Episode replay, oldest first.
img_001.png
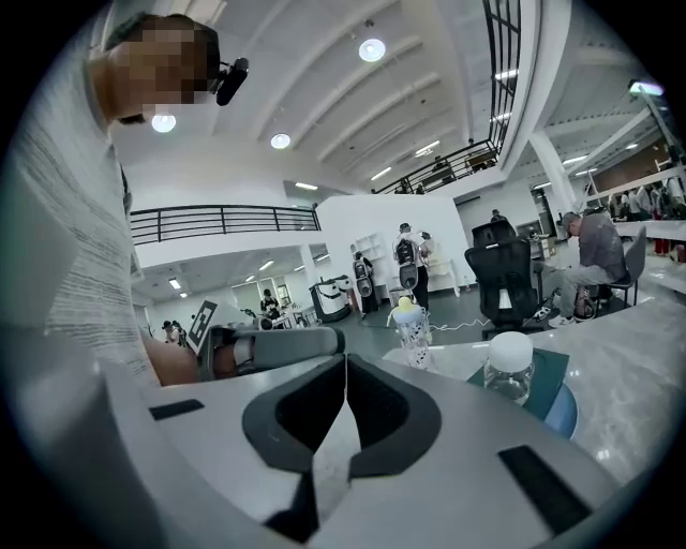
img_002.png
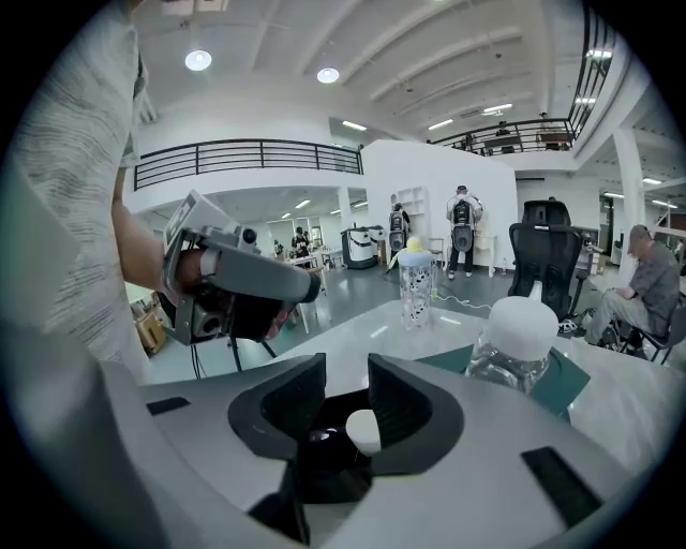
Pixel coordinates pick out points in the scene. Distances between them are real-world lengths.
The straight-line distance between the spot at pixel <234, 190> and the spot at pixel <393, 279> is 3.88 m.
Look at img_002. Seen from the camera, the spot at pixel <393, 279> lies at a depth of 3.03 m.
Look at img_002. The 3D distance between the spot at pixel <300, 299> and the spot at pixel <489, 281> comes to 3.27 m.
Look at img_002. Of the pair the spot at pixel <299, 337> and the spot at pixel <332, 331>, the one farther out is the spot at pixel <299, 337>.
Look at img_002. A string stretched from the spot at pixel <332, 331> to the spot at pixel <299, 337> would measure 1.44 m.
